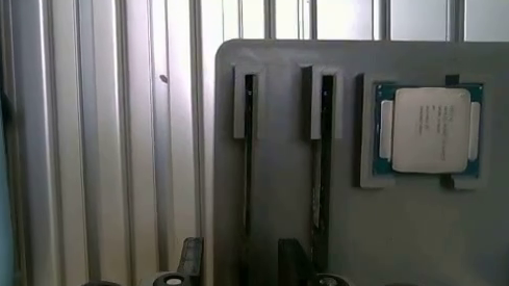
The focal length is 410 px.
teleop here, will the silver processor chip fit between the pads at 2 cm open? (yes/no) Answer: no
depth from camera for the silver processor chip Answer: 20.1 cm
